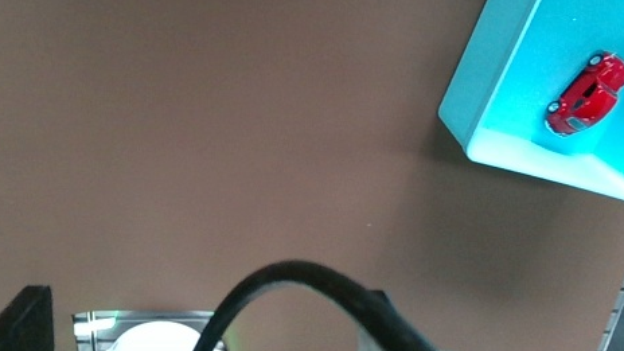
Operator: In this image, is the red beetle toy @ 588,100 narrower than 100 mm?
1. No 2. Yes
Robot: 2
